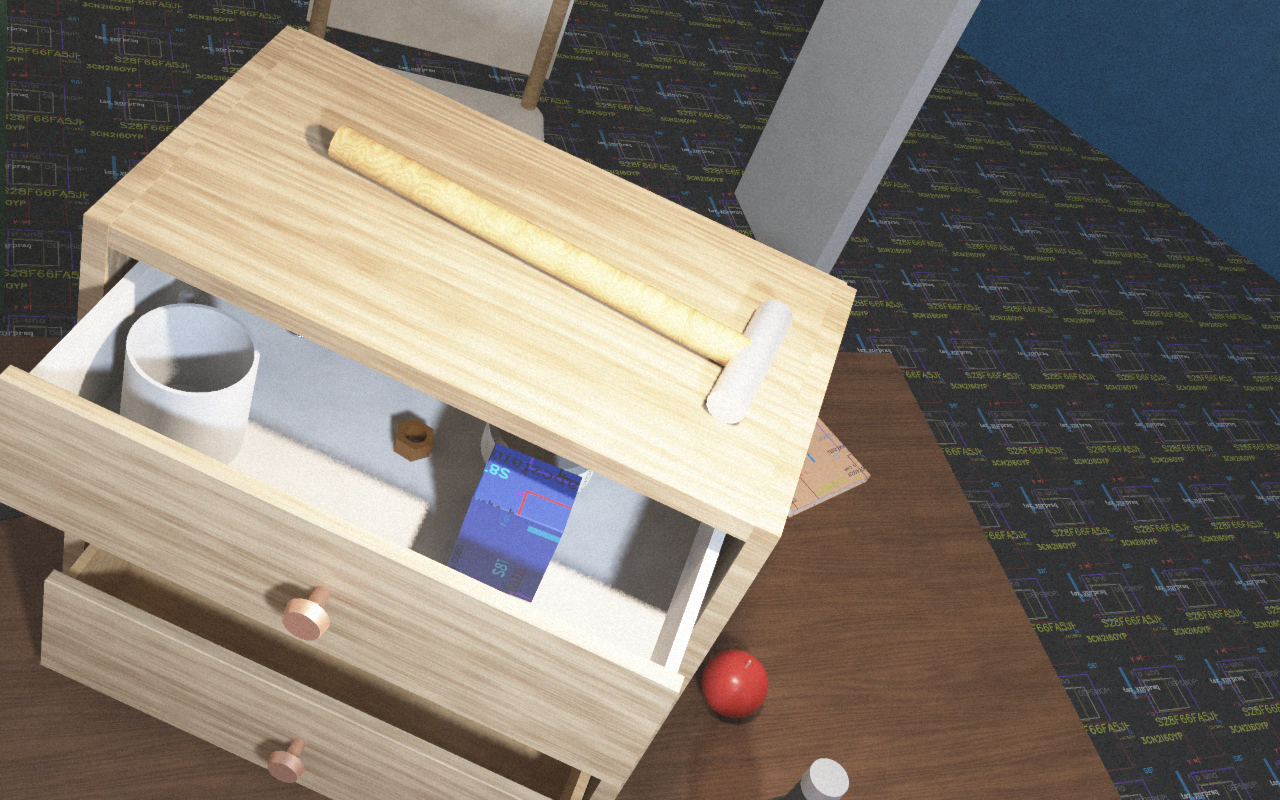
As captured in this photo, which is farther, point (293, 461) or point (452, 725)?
point (452, 725)

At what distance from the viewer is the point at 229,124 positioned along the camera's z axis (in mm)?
989

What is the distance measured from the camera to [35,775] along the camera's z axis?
107.6 centimetres

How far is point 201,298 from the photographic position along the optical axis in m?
1.054

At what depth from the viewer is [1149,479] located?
314.2cm

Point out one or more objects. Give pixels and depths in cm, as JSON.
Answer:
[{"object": "mug", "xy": [195, 364], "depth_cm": 97.6}, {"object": "hammer", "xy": [585, 272], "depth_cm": 97.0}]

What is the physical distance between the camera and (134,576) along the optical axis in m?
1.192

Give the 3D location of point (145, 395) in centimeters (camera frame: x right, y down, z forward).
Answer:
(-30.9, -0.3, 89.4)

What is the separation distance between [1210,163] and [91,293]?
3575 millimetres

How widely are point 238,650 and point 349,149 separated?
445 mm

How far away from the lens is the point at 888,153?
2.838 meters

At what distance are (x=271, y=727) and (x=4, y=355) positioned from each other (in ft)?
1.618

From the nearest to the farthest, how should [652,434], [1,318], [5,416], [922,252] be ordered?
[5,416], [652,434], [1,318], [922,252]

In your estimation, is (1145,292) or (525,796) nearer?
(525,796)

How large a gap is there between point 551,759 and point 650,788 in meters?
0.096

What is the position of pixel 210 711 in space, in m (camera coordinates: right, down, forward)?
(-0.326, 0.236, 1.086)

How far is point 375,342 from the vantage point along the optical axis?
894 millimetres

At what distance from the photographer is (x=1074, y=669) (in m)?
2.684
